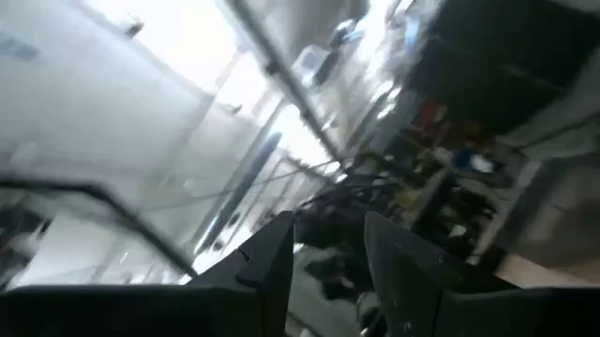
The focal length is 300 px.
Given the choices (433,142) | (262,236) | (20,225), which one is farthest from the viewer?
(433,142)

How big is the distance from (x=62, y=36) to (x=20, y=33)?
140mm

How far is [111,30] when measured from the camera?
4.808 ft

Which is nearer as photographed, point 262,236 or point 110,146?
point 262,236

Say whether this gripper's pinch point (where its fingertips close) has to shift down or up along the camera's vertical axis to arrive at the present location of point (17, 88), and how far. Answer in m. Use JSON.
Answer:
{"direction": "up", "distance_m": 0.382}

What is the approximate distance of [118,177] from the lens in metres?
1.90

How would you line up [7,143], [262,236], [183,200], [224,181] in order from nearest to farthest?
[262,236], [7,143], [183,200], [224,181]

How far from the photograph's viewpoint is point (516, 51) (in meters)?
3.46

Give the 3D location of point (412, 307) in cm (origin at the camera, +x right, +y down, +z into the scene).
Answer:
(2.6, 3.2, 7.0)

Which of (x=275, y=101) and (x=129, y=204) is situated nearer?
(x=129, y=204)

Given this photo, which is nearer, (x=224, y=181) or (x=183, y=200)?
(x=183, y=200)

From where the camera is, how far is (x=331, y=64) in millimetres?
2695

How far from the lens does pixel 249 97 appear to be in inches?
90.98

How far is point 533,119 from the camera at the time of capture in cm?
382.0

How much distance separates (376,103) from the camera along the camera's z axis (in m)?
3.58

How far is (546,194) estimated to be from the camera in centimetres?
59.0

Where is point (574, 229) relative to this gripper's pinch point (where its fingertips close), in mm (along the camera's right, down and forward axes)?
(437, 78, 385)

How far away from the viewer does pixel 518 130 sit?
3928mm

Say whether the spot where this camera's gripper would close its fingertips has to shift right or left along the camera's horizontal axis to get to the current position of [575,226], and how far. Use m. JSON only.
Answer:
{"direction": "right", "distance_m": 0.443}

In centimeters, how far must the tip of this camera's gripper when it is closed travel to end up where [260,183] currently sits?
281.5

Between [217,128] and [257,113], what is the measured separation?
365 millimetres

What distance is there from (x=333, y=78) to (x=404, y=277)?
2875mm

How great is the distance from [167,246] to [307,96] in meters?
1.71

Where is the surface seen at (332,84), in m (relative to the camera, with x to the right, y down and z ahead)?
(0.290, -0.802, 2.833)

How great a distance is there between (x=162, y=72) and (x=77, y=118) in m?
0.50

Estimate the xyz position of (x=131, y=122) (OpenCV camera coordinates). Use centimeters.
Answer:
(-99.4, -28.6, 177.7)

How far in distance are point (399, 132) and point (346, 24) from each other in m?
1.48
